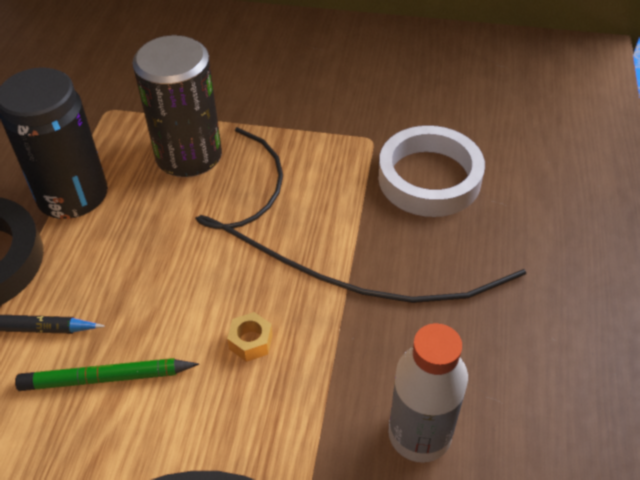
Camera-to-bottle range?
50 cm
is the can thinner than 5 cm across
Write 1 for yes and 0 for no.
0
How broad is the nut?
4 cm
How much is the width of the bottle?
4 cm
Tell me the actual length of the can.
13 cm
